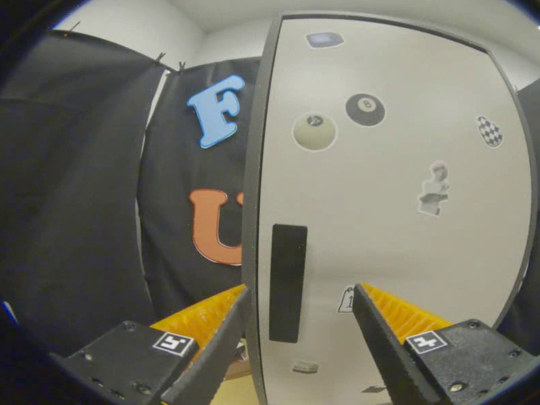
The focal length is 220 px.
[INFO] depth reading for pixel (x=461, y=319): 0.16 meters
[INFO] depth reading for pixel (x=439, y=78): 0.18 meters
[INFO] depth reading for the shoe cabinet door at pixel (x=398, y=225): 0.20 meters
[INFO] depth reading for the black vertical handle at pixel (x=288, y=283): 0.23 meters
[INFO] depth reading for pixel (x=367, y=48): 0.21 meters
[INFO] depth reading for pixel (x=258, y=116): 0.24 meters
